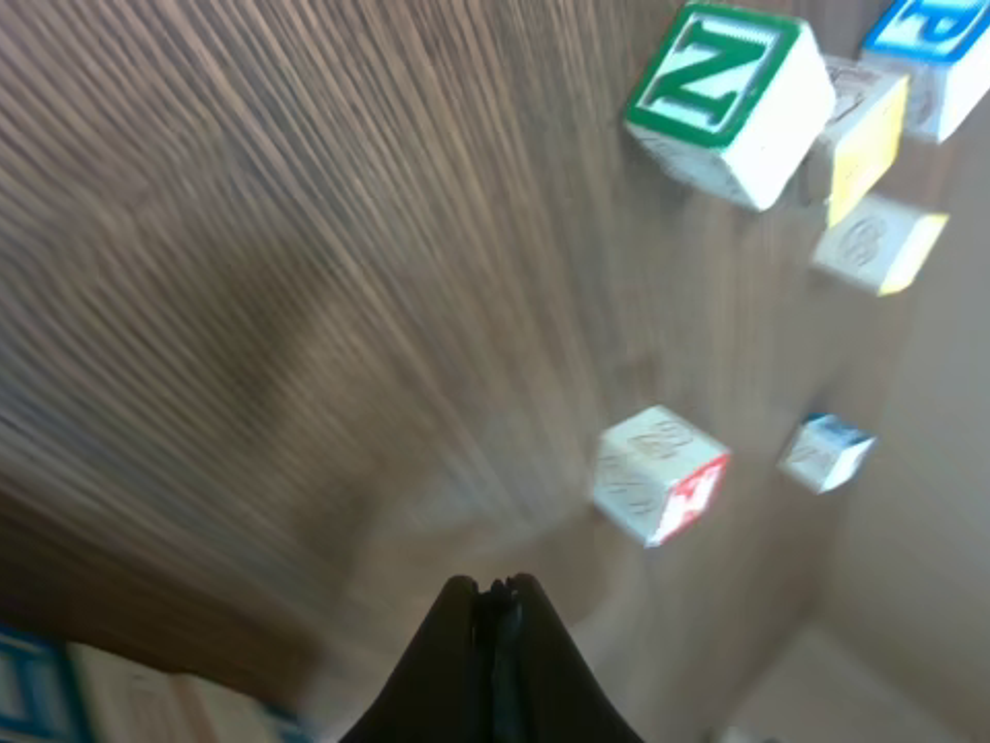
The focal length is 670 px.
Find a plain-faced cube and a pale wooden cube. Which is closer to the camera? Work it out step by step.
Plain-faced cube: pixel (832, 444), depth ≈ 36.3 cm
Pale wooden cube: pixel (873, 248), depth ≈ 24.9 cm
Comparison: 24.9 < 36.3
Answer: pale wooden cube
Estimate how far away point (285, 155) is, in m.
0.107
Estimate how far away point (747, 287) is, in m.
0.245
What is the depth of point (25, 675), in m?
0.109
